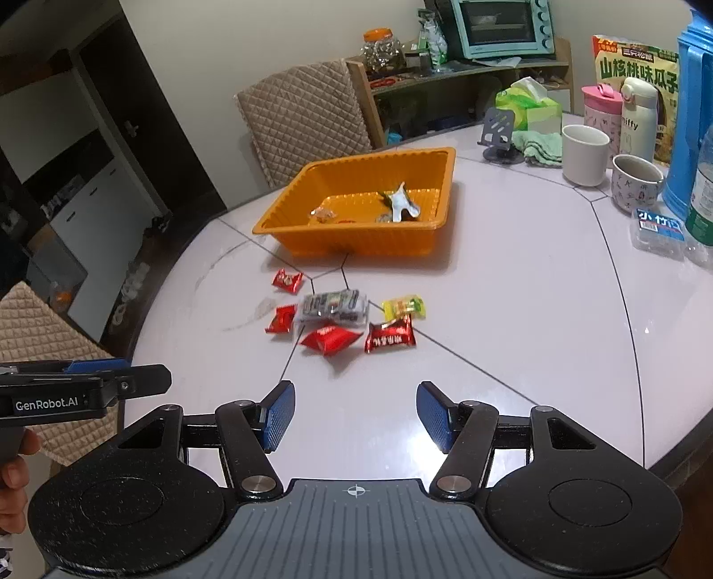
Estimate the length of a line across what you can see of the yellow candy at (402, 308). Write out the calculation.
True span: about 4.9 cm
Edges: (382, 310), (424, 306)
Span in the image = sqrt((424 - 382)^2 + (310 - 306)^2) = 42 px
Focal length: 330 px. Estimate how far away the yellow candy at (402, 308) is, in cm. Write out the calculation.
Depth = focal length * true span / span in the image = 330 * 4.9 / 42 = 38.5 cm
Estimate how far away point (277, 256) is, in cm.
52.7
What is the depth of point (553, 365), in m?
0.28
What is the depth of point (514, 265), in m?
0.38
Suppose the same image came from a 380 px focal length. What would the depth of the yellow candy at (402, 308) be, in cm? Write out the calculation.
Depth = focal length * true span / span in the image = 380 * 4.9 / 42 = 44.3 cm
